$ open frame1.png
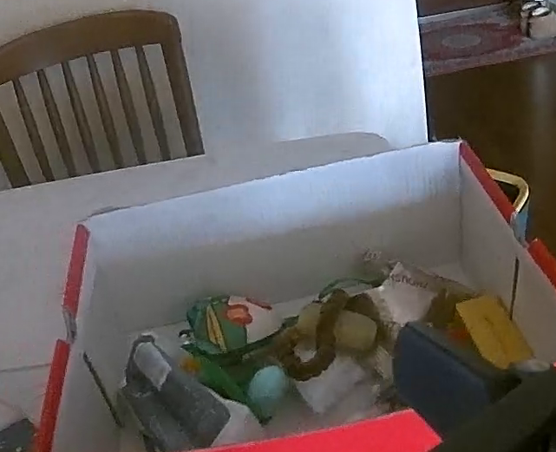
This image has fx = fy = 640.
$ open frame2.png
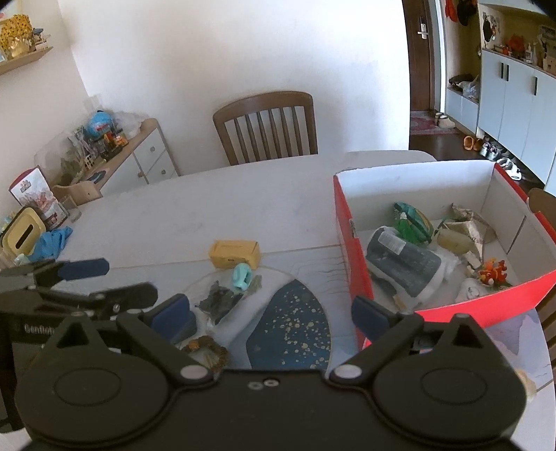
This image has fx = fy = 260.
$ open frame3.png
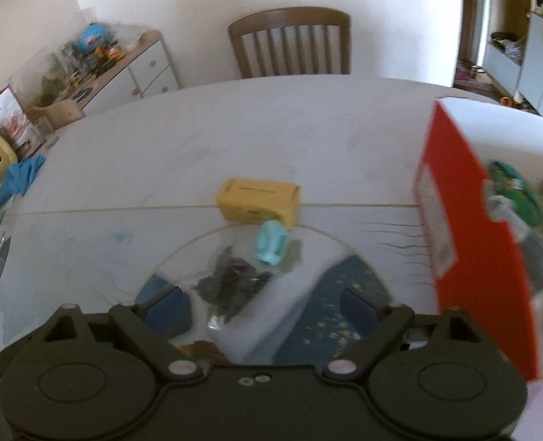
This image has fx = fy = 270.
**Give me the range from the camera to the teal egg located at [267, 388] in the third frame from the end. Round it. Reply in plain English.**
Somewhere near 39 cm.

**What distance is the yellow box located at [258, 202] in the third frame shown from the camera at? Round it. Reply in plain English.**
That's 24 cm.

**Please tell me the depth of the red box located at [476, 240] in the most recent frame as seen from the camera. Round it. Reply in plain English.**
Somewhere near 13 cm.

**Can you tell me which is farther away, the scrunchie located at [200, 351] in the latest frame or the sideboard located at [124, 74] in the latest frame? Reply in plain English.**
The sideboard is the farther one.

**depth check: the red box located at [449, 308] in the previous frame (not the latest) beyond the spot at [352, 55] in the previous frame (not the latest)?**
no

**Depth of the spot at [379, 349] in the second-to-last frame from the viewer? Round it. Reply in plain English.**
Looks like 6 cm.

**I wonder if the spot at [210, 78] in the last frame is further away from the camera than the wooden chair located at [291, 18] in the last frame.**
yes

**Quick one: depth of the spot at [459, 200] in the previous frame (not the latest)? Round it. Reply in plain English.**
I'd say 35 cm.

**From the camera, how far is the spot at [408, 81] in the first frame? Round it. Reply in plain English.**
That's 148 cm.

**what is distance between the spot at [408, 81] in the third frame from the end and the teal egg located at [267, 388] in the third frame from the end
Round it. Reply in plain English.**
About 121 cm.

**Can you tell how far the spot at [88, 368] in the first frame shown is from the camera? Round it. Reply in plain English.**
I'd say 38 cm.

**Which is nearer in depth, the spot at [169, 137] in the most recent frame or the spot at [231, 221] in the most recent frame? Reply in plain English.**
The spot at [231, 221] in the most recent frame is the nearer one.

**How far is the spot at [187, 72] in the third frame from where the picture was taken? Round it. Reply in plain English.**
Maybe 108 cm.

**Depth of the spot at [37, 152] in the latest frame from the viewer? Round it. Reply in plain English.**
Maybe 52 cm.

